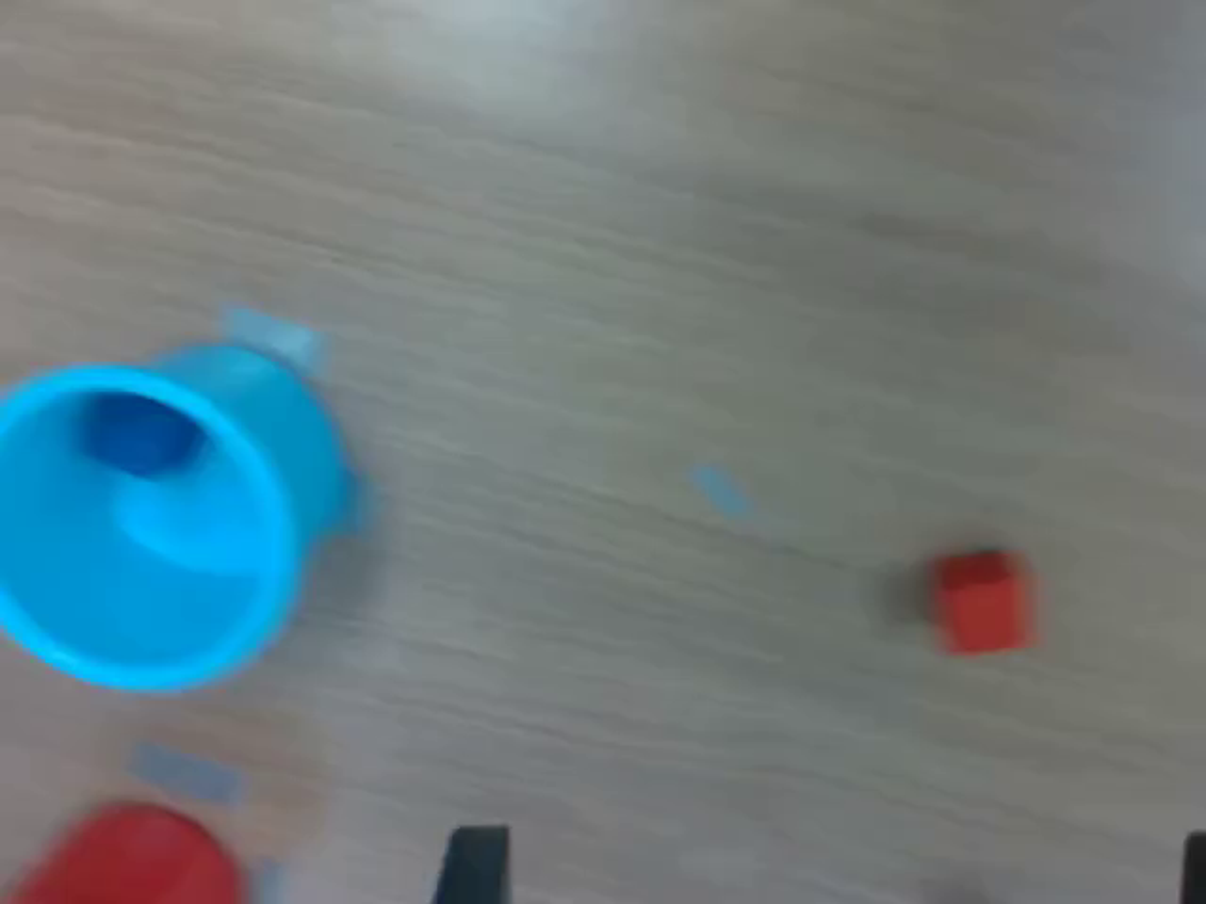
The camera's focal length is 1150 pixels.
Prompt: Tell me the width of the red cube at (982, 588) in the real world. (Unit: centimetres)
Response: Approximately 2.8 centimetres

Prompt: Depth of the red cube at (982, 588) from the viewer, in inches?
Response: Approximately 14.4 inches

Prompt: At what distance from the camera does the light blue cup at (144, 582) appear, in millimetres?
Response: Approximately 389 millimetres

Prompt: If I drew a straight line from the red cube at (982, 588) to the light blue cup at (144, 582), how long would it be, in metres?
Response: Approximately 0.275 metres

